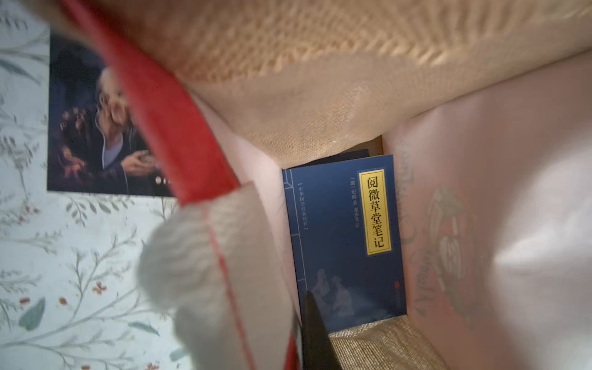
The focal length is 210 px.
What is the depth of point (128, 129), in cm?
20.4
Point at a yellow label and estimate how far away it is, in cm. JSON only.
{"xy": [373, 187], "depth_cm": 18.3}
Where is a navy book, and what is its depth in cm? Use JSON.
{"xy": [340, 195], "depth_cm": 18.3}
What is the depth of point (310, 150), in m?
0.148
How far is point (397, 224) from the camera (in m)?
0.188
